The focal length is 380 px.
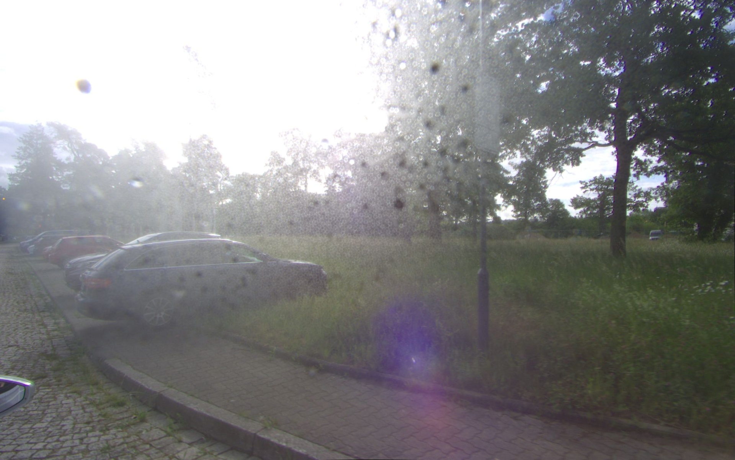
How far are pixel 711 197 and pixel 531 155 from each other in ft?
97.6

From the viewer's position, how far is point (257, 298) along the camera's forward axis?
7211 millimetres

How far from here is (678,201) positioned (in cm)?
3497

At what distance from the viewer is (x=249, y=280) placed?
280 inches

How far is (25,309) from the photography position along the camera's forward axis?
8.00 m

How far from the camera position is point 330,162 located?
226ft

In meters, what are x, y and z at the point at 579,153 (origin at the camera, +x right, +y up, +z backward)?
(10.69, 4.05, -18.98)

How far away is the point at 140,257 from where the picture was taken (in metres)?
6.09

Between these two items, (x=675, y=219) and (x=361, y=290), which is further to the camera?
(x=675, y=219)

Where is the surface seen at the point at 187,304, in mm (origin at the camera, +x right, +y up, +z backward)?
(-3073, -1113, -6405)

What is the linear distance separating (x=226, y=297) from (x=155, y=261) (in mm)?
1287

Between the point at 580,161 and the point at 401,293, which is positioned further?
the point at 580,161

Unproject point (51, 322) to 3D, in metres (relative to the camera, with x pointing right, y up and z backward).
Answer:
(-5.87, -1.52, -6.97)

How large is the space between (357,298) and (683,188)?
47.4 metres

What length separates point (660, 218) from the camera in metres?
38.6

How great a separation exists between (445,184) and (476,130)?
101 feet

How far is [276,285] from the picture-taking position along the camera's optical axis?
7481 mm

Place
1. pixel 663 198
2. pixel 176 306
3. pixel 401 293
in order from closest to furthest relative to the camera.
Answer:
1. pixel 401 293
2. pixel 176 306
3. pixel 663 198

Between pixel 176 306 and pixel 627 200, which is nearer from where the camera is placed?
pixel 176 306

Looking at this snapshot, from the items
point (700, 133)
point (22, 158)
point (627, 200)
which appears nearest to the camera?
point (627, 200)

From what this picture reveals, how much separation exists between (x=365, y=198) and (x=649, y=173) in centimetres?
3925

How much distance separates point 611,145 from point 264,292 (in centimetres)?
1710

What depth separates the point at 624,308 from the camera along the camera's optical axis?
4.33 metres
